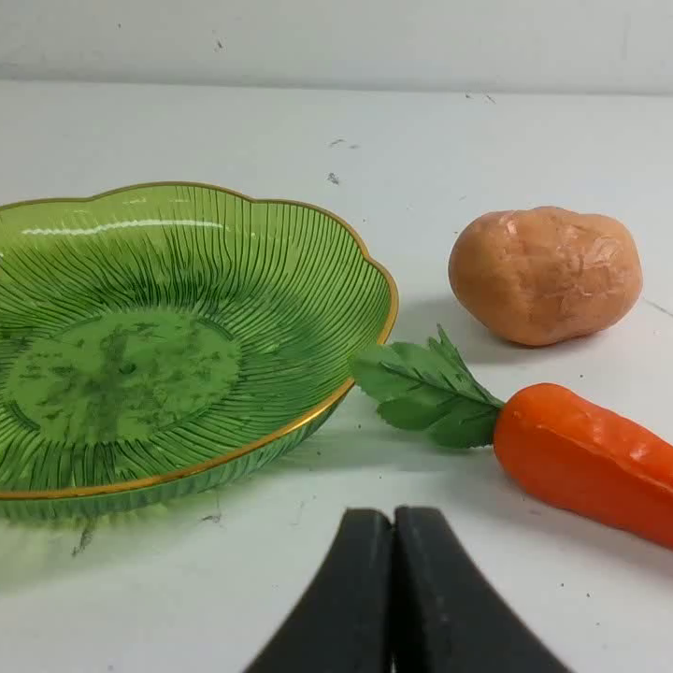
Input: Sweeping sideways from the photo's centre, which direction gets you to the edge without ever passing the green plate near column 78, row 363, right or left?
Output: right
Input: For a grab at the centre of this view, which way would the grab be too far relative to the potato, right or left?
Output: left
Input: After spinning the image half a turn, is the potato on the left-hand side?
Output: yes
